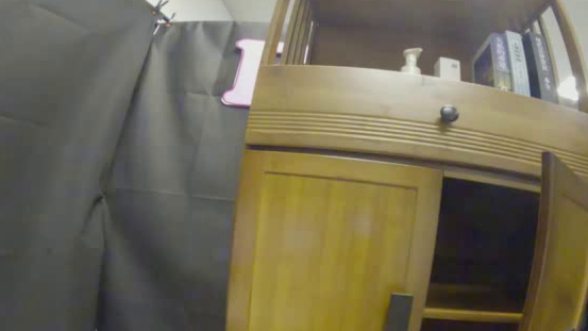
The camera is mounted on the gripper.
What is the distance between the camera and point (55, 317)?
72.2 centimetres.

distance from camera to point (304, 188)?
50.0 centimetres.

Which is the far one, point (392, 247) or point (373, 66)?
Point (373, 66).

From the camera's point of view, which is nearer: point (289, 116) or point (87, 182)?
Point (289, 116).

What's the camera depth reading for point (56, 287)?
76.0 centimetres.

